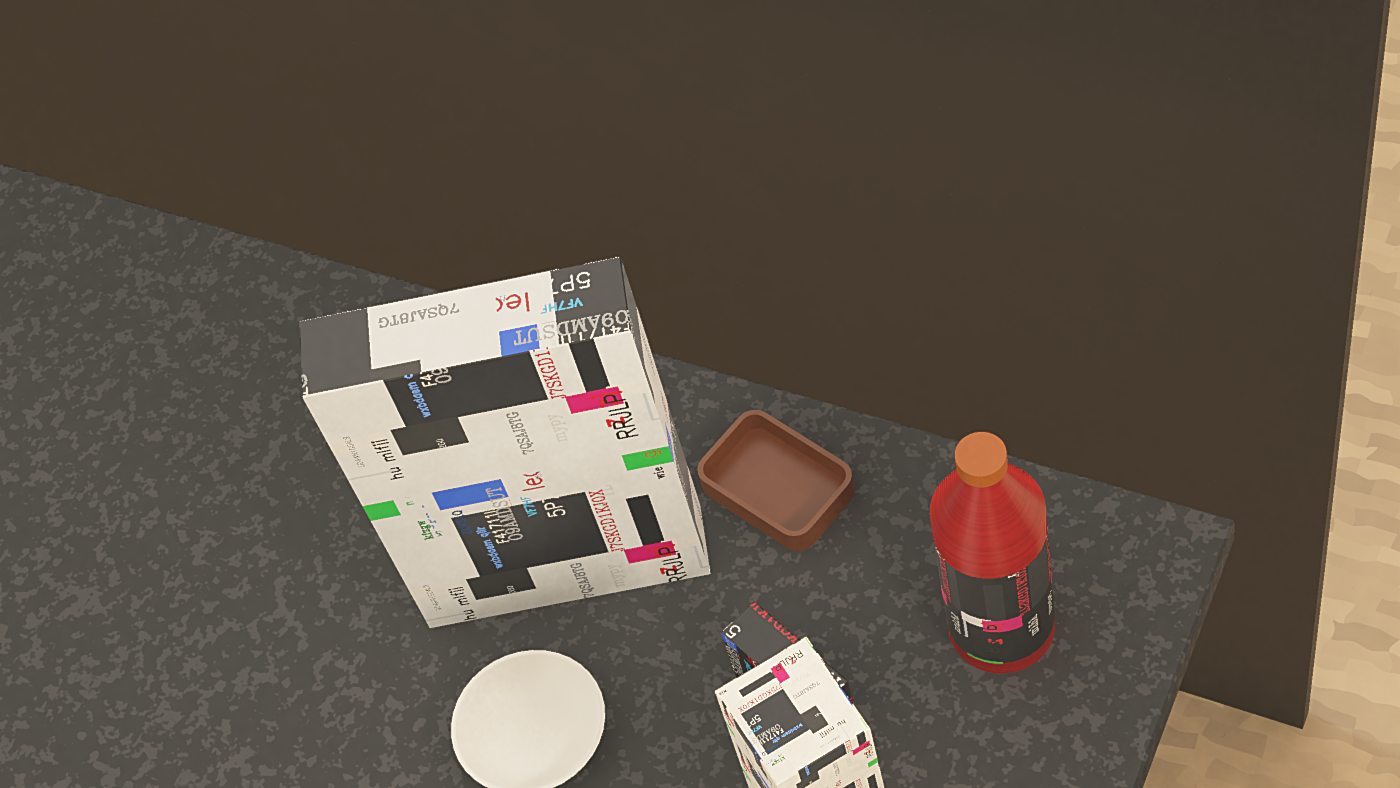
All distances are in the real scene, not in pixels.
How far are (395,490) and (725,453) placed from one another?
10.87 inches

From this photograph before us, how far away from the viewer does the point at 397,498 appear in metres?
1.546

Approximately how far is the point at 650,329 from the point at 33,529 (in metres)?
0.712

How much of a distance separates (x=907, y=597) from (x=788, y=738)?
28.9 centimetres

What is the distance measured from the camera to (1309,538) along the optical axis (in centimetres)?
214.6

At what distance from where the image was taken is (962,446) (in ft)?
4.739

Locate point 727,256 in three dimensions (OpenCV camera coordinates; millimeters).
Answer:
(24, -120, 2154)

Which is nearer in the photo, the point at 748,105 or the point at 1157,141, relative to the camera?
the point at 1157,141

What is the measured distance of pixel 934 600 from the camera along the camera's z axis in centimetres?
164.2

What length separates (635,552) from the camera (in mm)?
1641

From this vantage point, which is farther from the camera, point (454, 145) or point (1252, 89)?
point (454, 145)

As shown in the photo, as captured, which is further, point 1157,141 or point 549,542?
point 1157,141

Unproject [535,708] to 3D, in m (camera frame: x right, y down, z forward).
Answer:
(-0.109, 0.208, 1.641)

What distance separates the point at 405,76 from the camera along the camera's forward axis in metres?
2.125

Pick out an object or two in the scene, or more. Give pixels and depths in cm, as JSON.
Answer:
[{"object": "bottle", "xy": [993, 558], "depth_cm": 147.6}, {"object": "bowl", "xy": [528, 721], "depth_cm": 163.7}]

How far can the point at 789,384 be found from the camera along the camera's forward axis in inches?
90.76

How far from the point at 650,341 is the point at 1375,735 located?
821 mm

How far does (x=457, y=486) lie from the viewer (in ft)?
5.064
